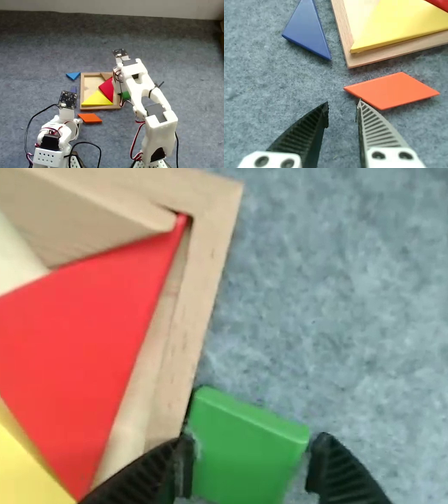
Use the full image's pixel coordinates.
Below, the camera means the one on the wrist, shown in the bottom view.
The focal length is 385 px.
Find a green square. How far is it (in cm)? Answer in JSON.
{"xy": [245, 465], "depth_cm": 11.5}
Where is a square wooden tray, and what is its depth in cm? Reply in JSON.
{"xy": [208, 276], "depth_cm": 9.3}
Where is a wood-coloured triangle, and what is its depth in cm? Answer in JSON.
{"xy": [61, 209], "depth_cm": 8.7}
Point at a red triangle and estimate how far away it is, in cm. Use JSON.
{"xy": [70, 362], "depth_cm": 10.3}
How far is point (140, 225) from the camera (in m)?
0.087
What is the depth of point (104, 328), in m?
0.098
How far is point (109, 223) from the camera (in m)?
0.088
